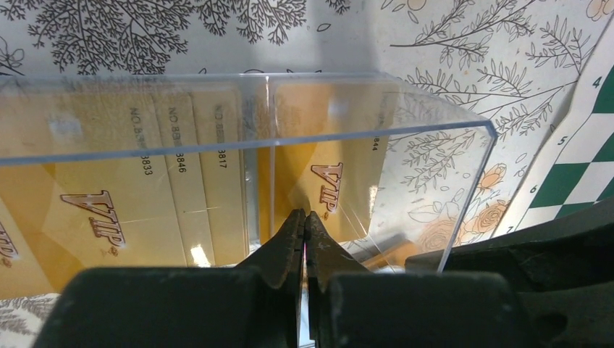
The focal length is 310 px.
Looking down from my wrist, is the chequered board at (578, 181) off to my left?
Options: Yes | No
No
Measured only along the gripper's pointing direction, how far away from the fingertips is the chequered board at (578, 181)?
Options: 62 mm | 502 mm | 125 mm | 250 mm
62 mm
